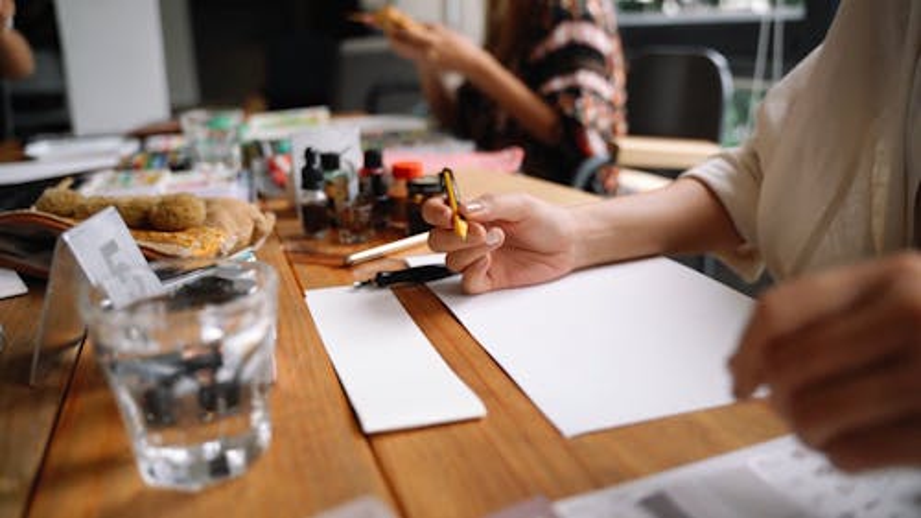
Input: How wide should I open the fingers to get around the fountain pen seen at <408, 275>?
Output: Around 1.0 cm, I'd say.
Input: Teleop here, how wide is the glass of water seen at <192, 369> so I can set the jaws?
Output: Maybe 7.6 cm.
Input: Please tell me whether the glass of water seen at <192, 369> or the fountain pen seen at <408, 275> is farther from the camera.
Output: The fountain pen is further away.
